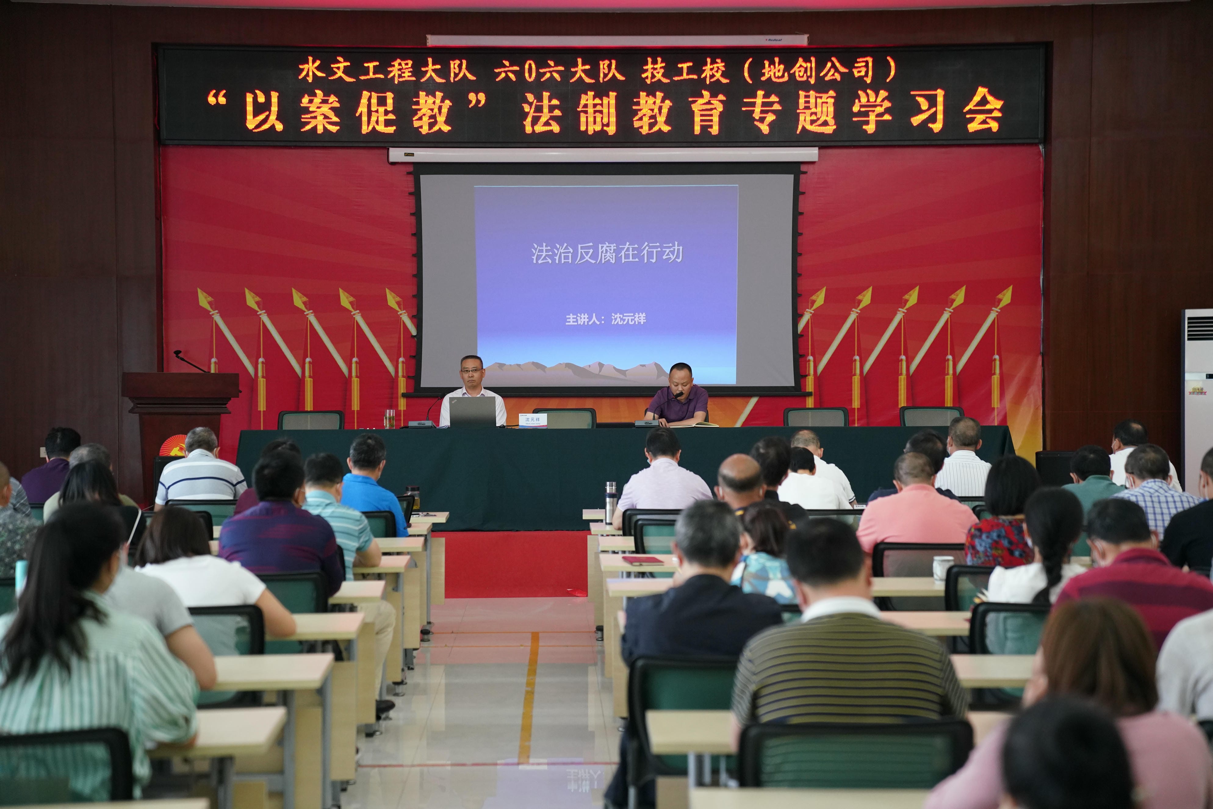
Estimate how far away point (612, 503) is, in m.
13.39
